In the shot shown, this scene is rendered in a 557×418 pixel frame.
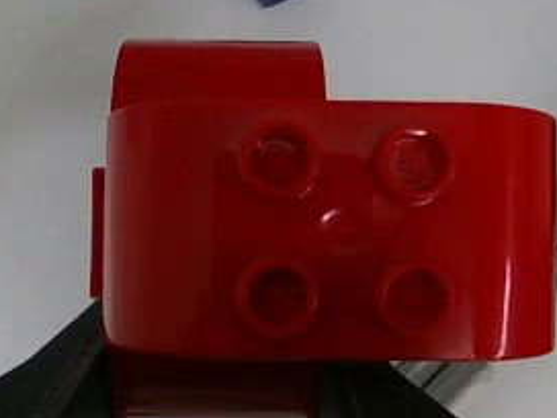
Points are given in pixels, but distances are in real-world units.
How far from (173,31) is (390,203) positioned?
215 mm

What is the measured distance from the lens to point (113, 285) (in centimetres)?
10.5

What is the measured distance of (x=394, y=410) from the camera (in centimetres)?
9.2

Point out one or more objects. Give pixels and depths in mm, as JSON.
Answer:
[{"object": "glossy red round-cornered brick", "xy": [326, 236], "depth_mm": 96}]

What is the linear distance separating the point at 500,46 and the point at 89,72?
19.2 centimetres

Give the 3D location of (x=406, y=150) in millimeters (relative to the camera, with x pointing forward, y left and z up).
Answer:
(98, -15, 7)

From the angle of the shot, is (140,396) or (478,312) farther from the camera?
(140,396)

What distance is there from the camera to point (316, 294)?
94 mm

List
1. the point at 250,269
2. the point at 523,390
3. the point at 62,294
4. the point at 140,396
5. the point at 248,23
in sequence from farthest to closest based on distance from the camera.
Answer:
the point at 523,390 → the point at 248,23 → the point at 62,294 → the point at 140,396 → the point at 250,269

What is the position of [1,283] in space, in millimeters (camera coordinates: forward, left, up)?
(273, 96, -26)

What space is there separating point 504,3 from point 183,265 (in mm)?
311

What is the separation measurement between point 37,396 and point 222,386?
0.033 m

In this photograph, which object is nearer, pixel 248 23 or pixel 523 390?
pixel 248 23

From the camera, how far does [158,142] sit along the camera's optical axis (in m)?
0.100

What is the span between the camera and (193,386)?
4.70 inches

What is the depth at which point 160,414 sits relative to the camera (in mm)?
123

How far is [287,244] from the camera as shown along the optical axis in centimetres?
9.6

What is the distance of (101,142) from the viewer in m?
0.286
